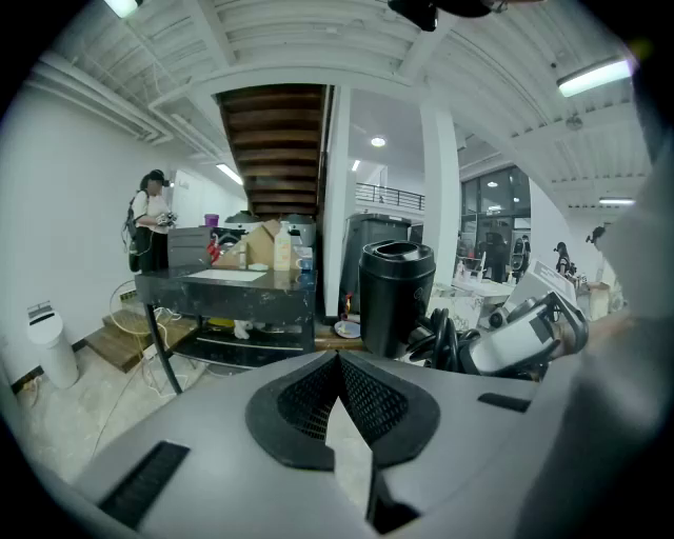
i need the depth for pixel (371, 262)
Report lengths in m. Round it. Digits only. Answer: 0.13
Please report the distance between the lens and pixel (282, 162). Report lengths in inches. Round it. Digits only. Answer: 81
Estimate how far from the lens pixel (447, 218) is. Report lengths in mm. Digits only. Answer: 1127
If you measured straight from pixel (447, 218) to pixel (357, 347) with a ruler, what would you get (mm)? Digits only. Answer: 1287
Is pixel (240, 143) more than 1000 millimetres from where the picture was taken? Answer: yes
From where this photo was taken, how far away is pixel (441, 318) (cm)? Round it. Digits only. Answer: 11
